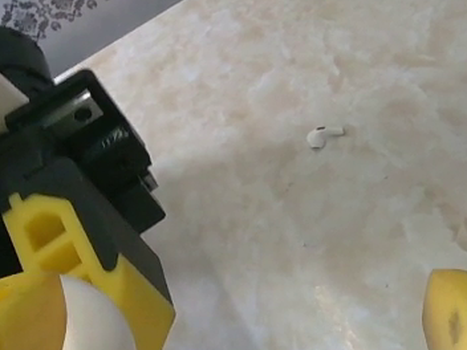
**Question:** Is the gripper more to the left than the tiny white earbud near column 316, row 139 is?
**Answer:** yes

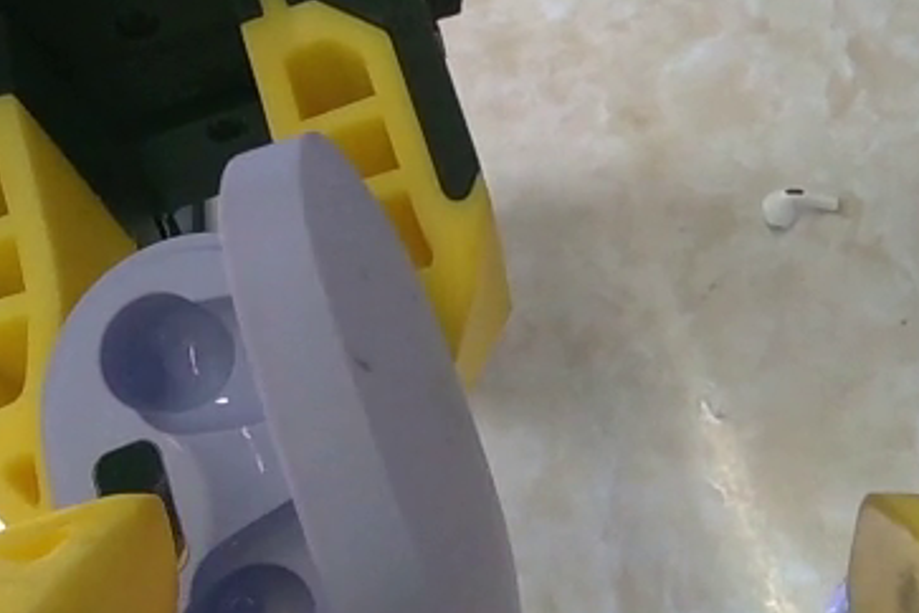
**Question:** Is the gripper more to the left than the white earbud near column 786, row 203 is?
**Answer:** yes

